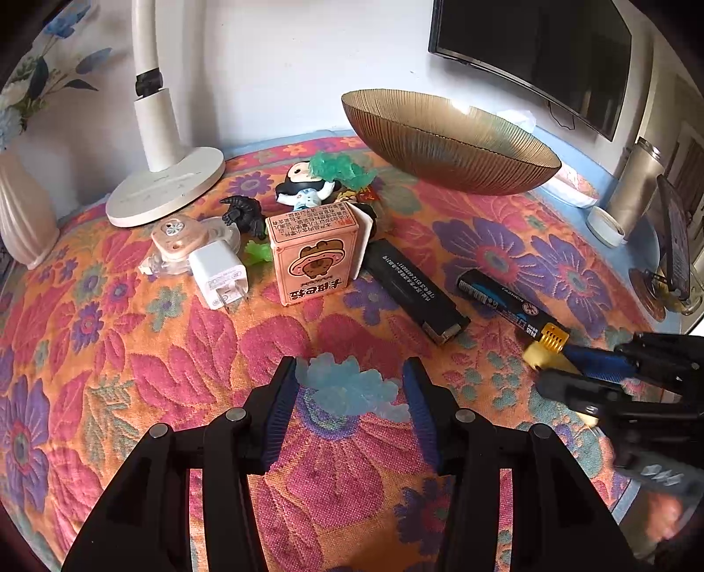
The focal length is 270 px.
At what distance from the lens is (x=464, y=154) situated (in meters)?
0.174

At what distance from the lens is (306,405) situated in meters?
0.119

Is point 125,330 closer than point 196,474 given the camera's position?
No

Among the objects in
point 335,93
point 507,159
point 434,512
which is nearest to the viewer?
point 434,512

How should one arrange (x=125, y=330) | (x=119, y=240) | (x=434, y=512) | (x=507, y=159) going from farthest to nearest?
(x=119, y=240) → (x=507, y=159) → (x=125, y=330) → (x=434, y=512)

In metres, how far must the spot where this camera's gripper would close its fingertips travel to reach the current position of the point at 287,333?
0.037

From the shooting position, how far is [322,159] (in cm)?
17.9

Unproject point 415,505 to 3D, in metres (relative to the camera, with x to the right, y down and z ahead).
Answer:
(0.029, 0.092, 0.089)

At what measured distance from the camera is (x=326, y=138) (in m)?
0.318

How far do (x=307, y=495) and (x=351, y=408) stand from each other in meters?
0.046

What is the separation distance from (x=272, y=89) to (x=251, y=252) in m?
0.308

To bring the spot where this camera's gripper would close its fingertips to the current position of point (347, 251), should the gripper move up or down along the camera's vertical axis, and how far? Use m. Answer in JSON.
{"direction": "up", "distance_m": 0.056}

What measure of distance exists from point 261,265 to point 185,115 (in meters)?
0.309

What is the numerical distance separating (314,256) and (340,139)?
269 millimetres

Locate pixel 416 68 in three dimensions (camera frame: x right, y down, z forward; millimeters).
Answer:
(117, -390, 335)

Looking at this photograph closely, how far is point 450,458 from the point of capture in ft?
0.206

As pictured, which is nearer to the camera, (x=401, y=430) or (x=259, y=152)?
(x=401, y=430)

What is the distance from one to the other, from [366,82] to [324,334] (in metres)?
0.413

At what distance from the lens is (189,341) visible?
0.133 metres

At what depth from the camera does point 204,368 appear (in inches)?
4.89

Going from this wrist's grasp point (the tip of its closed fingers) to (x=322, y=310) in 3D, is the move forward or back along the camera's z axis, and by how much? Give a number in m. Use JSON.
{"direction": "forward", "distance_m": 0.023}

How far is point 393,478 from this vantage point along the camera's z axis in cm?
9.8

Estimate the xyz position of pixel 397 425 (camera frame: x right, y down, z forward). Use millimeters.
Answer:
(23, 61, 114)

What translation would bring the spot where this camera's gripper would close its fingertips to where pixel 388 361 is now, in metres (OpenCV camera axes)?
(0.021, 0.000, 0.005)

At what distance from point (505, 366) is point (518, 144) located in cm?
33.7

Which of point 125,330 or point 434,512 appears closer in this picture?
point 434,512

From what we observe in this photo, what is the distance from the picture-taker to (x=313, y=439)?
4.26 inches
